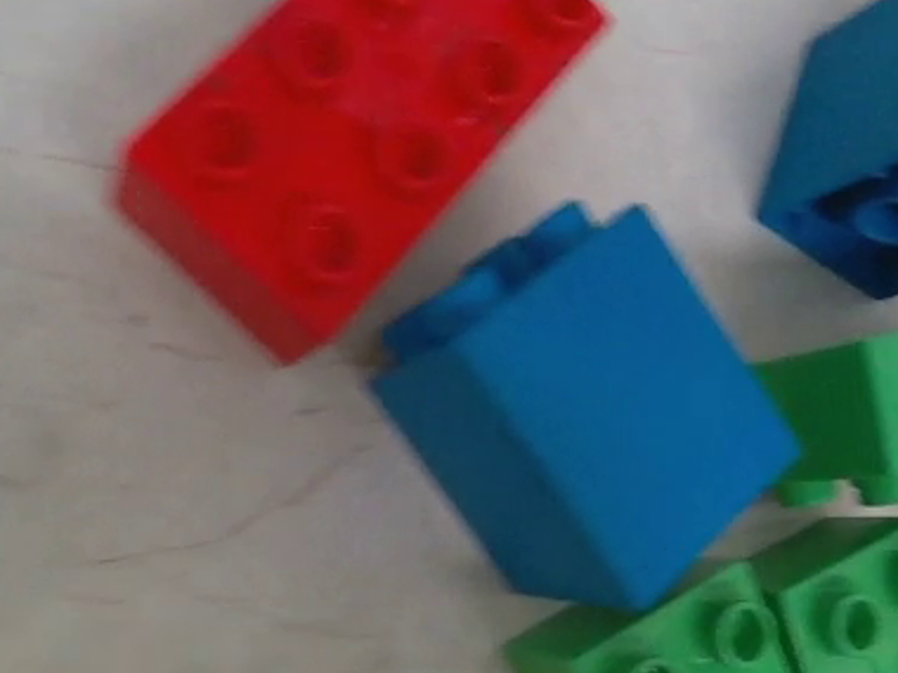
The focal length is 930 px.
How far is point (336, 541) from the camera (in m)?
0.127
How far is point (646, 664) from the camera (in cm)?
11.7
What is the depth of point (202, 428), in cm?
12.1
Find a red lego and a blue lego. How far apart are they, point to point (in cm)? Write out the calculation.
Red lego: at (296, 171), depth ≈ 10.7 cm
Blue lego: at (570, 390), depth ≈ 10.6 cm
Gap across the image ≈ 4.1 cm
Depth gap = 10.7 − 10.6 = 0.1 cm
Distance = √(gap across the image² + depth gap²) = √(4.1² + 0.1²) = 4.1 cm
